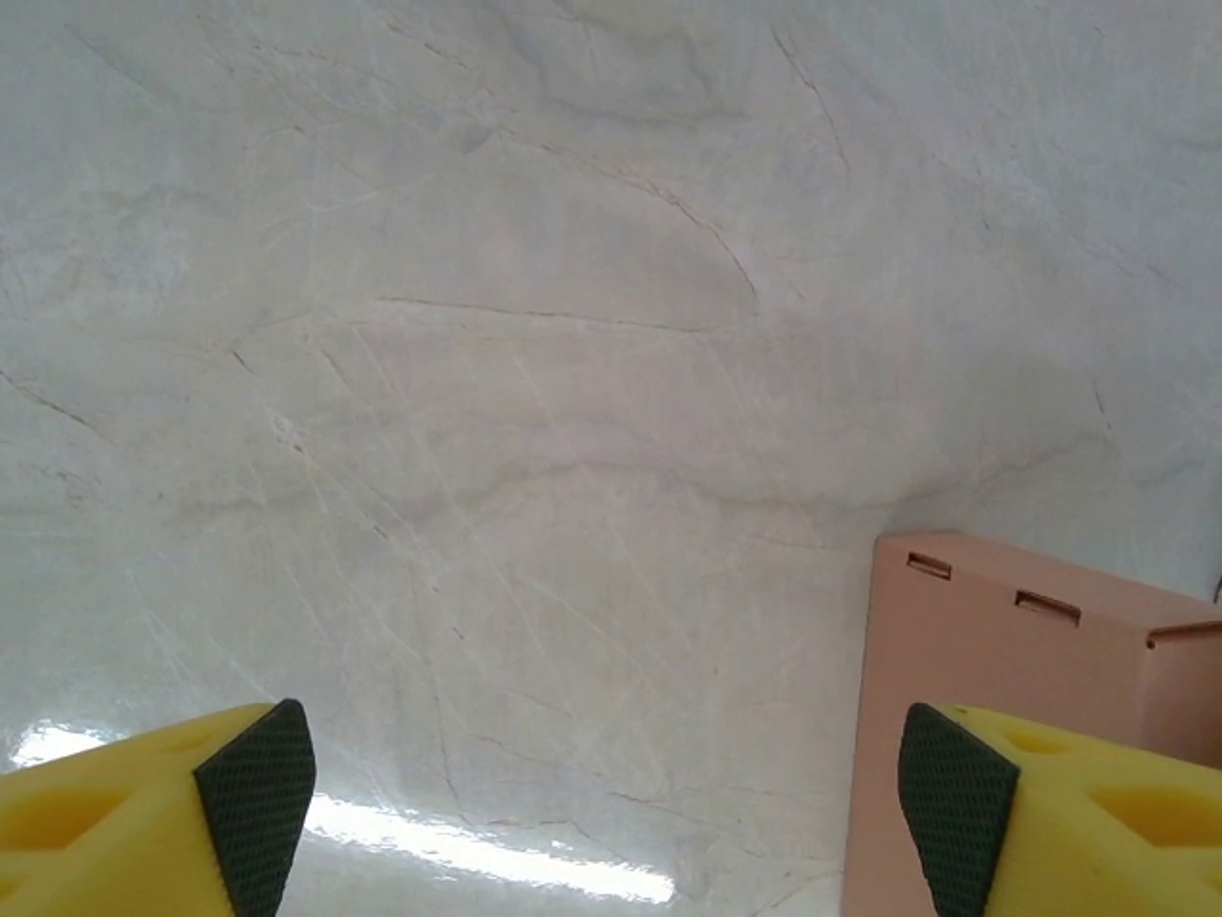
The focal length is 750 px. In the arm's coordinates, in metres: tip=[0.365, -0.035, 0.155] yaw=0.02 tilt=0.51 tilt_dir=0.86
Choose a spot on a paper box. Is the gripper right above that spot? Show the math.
Paper box: at (993, 660)
Where the gripper would land: (441, 545)
Gap right in the image ≈ 0.147 m
Gap up in the image ≈ -0.034 m
Image right, in the arm's axes = (cos(yaw), sin(yaw)) = (cos(0.02), sin(0.02)) = (1.000, 0.020)
Image up, in the arm's axes = (-sin(yaw), cos(yaw)) = (-0.020, 1.000)
Move = gap right × image right + gap up × image up = 0.147 × (1.000, 0.020) + (-0.034) × (-0.020, 1.000) = (0.148, -0.031) m
Goal = tip + move = (0.365, -0.035) + (0.148, -0.031) = (0.513, -0.066) m
Distance to move = √(0.148² + (-0.031)²) = 0.151 m
Lined up (within 0.02 m)? 0.151 ≥ 0.02, so no
